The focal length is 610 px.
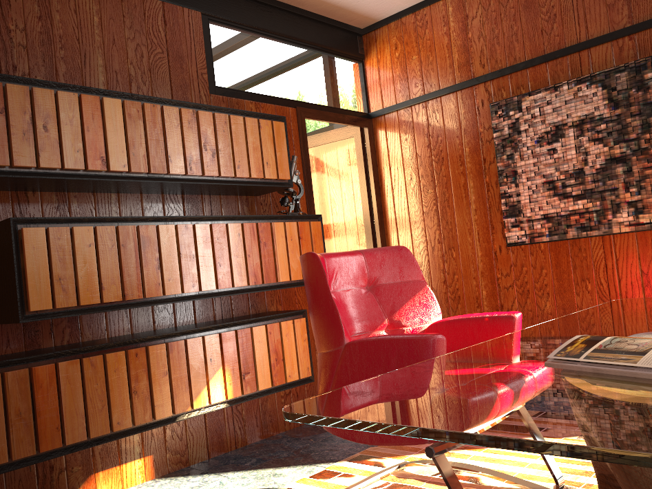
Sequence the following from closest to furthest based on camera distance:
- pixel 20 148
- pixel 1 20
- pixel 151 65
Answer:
pixel 20 148
pixel 1 20
pixel 151 65

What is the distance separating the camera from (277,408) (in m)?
3.45

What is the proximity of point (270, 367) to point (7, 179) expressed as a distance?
1.46 m

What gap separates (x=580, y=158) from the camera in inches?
130

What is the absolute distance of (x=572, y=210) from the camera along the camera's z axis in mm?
3345

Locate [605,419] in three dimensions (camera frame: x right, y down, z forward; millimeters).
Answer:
(382, 239, 827)

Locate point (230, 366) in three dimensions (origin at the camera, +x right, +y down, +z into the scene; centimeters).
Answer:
(-45, 57, 287)

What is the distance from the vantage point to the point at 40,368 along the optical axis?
2.26m

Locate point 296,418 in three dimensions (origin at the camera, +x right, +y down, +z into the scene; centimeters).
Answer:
(-5, 31, 107)

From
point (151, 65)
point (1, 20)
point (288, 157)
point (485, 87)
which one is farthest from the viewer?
point (485, 87)

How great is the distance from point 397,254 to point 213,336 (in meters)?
0.95

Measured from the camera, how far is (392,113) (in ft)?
13.9

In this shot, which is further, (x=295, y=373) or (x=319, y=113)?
(x=319, y=113)

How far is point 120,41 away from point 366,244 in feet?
6.96

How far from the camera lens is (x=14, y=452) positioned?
216 centimetres

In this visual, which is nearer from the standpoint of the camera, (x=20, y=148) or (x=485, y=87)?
(x=20, y=148)

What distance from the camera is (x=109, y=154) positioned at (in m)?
2.55

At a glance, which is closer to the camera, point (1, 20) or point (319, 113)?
point (1, 20)

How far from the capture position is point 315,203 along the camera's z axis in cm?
461

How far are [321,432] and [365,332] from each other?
121 cm

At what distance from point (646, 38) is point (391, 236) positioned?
195 centimetres

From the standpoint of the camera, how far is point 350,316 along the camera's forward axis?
2376mm

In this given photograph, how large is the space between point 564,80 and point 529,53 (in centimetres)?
28
